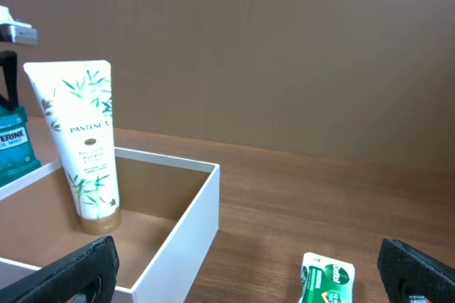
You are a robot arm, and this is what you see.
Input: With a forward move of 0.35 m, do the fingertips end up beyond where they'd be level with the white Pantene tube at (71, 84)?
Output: yes
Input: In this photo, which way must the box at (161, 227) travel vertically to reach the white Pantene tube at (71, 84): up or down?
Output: up
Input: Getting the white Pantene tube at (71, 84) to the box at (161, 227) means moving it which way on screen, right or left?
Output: right
